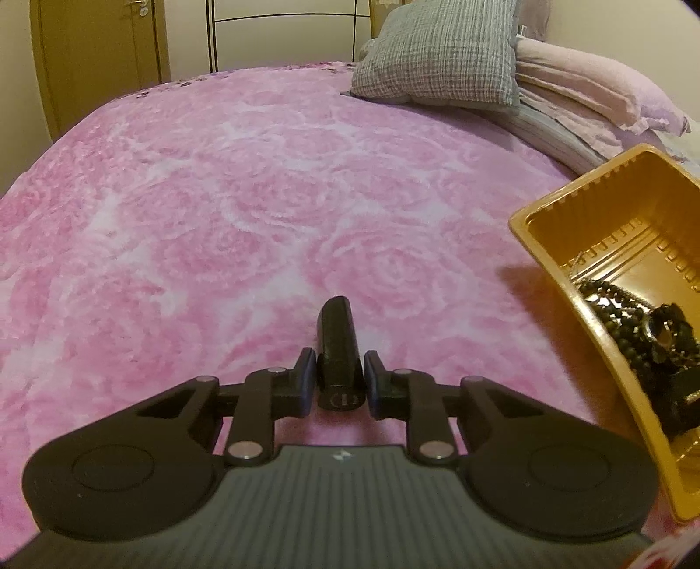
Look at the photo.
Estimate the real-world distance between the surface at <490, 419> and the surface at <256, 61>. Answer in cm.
around 210.0cm

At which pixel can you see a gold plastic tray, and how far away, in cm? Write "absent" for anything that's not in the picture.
<565, 219>, 22.9cm

